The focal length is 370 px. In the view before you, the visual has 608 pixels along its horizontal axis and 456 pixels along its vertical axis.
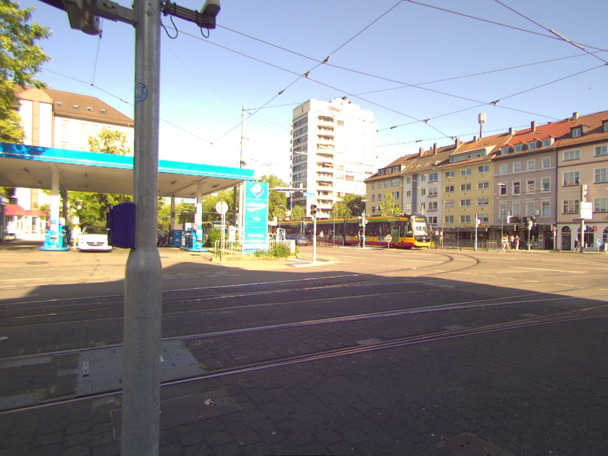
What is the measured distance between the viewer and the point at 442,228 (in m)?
71.6

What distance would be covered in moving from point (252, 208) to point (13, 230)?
35.2 meters

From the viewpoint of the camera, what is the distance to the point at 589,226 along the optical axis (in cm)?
5016

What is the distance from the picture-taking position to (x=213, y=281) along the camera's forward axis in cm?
992

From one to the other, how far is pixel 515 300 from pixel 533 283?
3.48 metres

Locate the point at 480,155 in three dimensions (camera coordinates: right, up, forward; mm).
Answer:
(30590, 12125, 64866)

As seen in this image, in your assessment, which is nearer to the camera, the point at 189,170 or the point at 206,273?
the point at 206,273

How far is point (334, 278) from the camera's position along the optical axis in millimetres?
10727

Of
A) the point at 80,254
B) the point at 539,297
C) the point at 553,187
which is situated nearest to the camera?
the point at 539,297

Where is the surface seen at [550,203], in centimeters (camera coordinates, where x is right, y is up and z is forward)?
(3650, 354, 5508)

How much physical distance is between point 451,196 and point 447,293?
66.8 metres

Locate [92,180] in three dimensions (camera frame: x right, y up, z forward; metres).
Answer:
(-15.56, 3.37, 27.70)

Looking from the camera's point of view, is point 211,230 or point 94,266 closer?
point 94,266

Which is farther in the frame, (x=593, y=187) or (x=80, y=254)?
(x=593, y=187)

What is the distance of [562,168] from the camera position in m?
53.8

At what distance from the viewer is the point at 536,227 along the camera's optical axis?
56717 mm

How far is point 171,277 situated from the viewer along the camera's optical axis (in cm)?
1117

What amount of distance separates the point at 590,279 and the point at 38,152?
23.7 m

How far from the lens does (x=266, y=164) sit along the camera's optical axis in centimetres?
3324

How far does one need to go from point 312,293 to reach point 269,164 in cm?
2615

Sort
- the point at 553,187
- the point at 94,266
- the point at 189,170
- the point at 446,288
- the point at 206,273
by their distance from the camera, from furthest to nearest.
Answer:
the point at 553,187
the point at 189,170
the point at 94,266
the point at 206,273
the point at 446,288

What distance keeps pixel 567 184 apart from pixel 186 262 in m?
56.9

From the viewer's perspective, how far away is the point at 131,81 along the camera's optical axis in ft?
5.06
